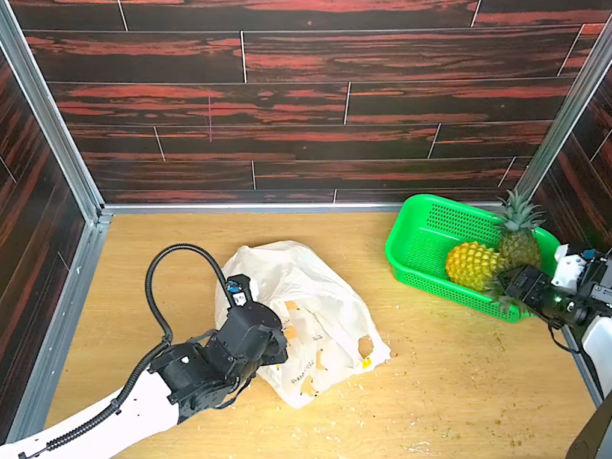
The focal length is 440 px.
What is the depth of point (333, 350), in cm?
95.1
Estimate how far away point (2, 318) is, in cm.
87.1
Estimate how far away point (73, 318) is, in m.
1.037
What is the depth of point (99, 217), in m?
1.241
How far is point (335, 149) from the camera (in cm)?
111.2
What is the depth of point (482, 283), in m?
0.936
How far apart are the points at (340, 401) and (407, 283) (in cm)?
32.8
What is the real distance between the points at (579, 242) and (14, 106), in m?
1.259
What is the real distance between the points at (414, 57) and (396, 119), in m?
0.150
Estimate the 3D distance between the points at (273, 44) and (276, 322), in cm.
59.9
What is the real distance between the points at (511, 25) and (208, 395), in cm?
88.7
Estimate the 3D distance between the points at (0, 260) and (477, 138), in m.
1.099
